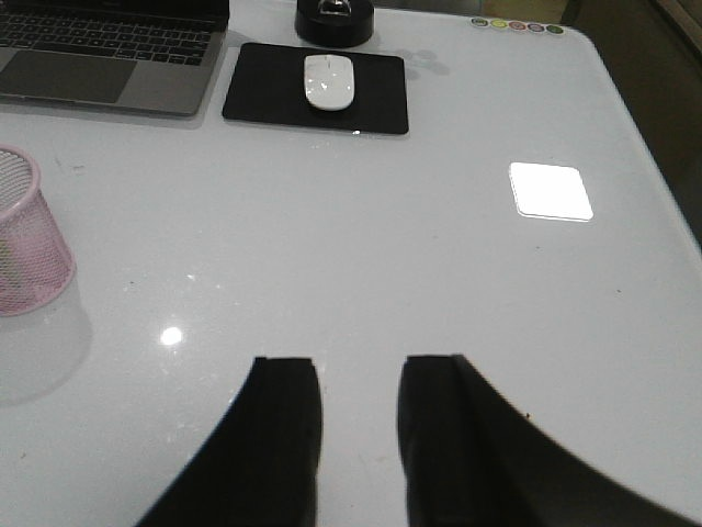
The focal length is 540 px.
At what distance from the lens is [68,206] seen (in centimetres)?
49.3

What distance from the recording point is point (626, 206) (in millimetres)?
560

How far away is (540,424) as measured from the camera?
15.65 inches

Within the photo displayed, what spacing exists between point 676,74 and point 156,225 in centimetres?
110.8

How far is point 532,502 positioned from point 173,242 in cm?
44.7

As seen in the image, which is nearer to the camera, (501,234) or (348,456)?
(348,456)

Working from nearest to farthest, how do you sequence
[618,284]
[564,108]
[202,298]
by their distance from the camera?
[202,298]
[618,284]
[564,108]

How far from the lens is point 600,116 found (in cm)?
66.3

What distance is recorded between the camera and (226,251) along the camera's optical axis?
0.476 meters

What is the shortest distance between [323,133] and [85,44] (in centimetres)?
31.3

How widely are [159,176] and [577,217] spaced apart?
41.6cm

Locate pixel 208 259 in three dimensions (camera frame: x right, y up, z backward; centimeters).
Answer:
(-12.0, -0.8, -46.8)

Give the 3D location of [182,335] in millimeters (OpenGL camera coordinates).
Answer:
(-127, -65, -418)

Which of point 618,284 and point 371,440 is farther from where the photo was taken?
point 618,284

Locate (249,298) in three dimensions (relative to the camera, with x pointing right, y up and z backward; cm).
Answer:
(-8.1, -3.9, -44.6)

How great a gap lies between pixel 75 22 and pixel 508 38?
57.5cm

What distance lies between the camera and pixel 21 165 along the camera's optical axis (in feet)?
1.293

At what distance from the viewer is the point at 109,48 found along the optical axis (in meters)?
0.646

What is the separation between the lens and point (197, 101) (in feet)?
1.961

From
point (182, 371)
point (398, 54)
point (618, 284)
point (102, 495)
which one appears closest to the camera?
point (102, 495)

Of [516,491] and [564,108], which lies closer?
[516,491]

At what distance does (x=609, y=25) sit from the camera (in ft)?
4.582
